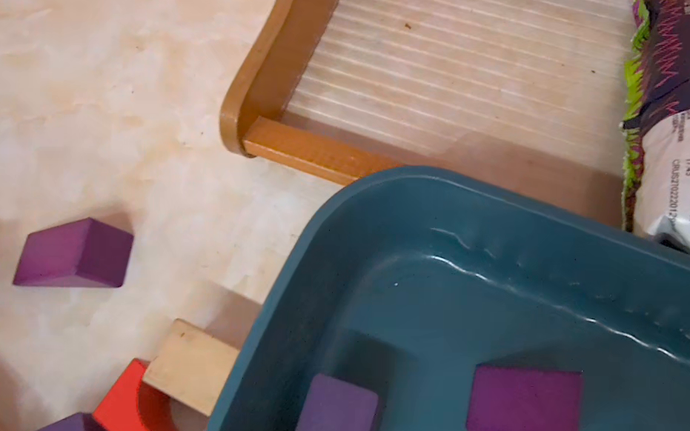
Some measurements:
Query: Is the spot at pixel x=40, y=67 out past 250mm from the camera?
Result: Yep
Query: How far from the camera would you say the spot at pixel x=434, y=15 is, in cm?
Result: The spot at pixel x=434, y=15 appears at a camera distance of 32.0cm.
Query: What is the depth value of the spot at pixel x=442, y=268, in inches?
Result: The z-distance from the camera to the spot at pixel x=442, y=268 is 9.9in.
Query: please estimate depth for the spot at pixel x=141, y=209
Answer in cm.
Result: The distance from the camera to the spot at pixel x=141, y=209 is 30.3cm.
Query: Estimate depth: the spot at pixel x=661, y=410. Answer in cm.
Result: The depth of the spot at pixel x=661, y=410 is 20.9cm.
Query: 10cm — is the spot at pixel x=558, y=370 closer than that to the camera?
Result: Nope
